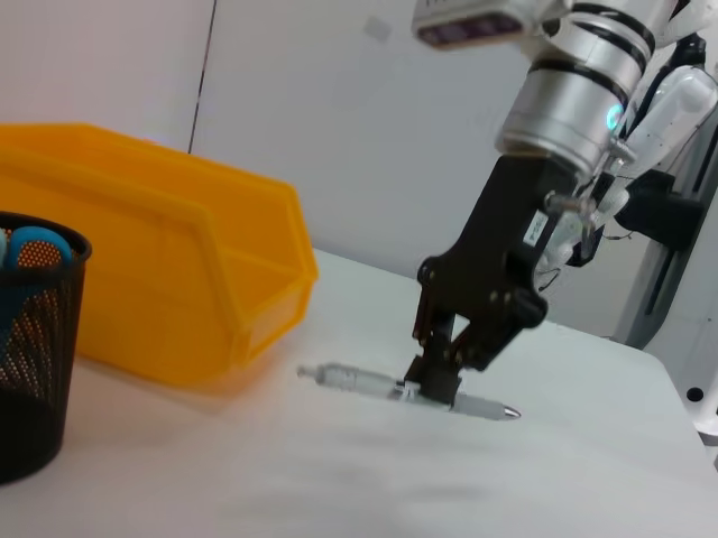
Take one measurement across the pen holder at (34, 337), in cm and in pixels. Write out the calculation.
True size ≈ 11.7 cm
Opposite edges: (45, 221), (45, 465)
Size in the image = 465 - 221 = 244 px
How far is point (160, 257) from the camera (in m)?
0.39
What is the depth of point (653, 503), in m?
0.44
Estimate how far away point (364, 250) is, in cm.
82.6
